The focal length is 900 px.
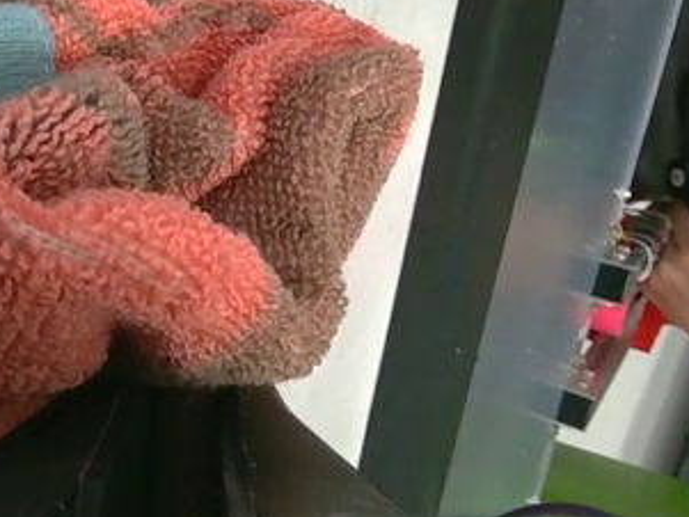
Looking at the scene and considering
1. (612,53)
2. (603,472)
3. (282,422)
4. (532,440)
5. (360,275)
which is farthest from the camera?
(603,472)

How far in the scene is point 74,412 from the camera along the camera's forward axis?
0.329 ft

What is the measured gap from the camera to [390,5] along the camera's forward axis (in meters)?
0.23

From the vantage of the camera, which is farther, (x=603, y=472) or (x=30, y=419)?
(x=603, y=472)

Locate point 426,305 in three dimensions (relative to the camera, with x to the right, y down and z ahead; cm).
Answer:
(2.9, 1.7, 34.0)

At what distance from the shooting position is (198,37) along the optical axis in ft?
0.39

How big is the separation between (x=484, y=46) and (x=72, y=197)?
24.7cm

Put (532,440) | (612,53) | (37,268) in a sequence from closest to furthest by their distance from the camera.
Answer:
(37,268) < (612,53) < (532,440)

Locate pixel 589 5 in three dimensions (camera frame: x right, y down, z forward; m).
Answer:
(0.115, -0.121, 0.447)

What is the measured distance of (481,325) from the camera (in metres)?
0.44

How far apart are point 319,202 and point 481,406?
0.40m

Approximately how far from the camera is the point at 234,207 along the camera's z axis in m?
0.11

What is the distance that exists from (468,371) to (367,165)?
1.049 ft

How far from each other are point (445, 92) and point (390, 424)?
0.13 metres

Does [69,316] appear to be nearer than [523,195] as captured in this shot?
Yes

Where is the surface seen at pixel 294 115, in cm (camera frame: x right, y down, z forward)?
(-0.7, -1.8, 11.3)

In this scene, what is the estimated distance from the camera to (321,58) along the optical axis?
0.12 metres

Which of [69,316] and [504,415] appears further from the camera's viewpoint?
[504,415]

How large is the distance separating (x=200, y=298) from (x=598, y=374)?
2.695ft

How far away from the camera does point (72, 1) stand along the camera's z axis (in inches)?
4.32

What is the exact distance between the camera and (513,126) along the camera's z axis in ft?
1.25

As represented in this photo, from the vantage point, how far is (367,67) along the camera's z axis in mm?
123

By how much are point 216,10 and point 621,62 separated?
50.5 cm
